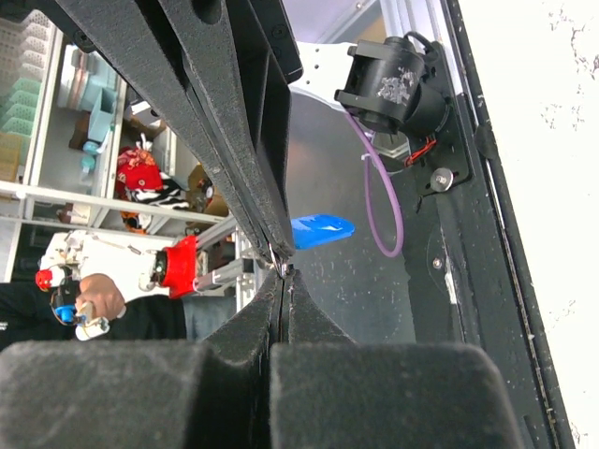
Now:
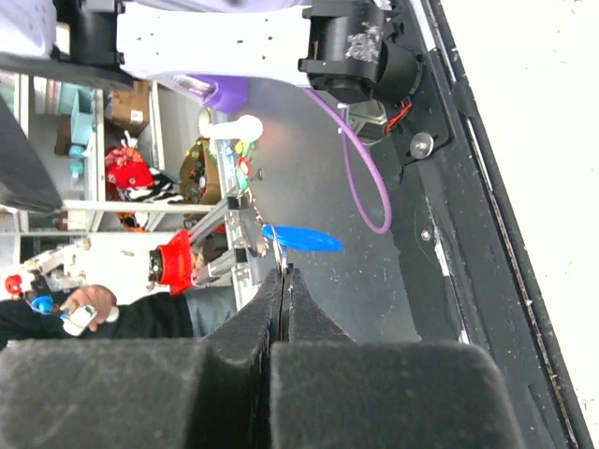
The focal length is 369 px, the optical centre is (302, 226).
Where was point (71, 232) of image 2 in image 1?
[73, 225]
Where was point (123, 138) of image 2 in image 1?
[138, 141]
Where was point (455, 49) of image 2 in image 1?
[481, 96]
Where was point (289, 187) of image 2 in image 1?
[306, 205]
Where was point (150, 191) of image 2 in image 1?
[157, 194]
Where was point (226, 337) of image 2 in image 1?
on the gripper
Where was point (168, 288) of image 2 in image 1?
[168, 291]
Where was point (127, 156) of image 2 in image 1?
[140, 158]
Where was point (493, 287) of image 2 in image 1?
[498, 319]
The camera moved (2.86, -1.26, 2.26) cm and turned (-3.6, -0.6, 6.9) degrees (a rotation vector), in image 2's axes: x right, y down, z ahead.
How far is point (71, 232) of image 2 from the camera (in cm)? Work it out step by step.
In image 1: (73, 225)
Lens distortion: small
Corrected for the turn = (73, 225) rotated by (3.6, 0.6, -6.9) degrees = (78, 229)
Parallax in x = 78 - 71 = 7 px, too small to triangulate
Depth by eye ~ 199.2 cm
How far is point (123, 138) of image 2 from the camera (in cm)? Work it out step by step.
In image 1: (138, 141)
Lens distortion: small
Corrected for the turn = (138, 141) rotated by (3.6, 0.6, -6.9) degrees = (130, 137)
Parallax in x = 130 - 123 = 7 px, too small to triangulate
Depth by eye ~ 199.8 cm
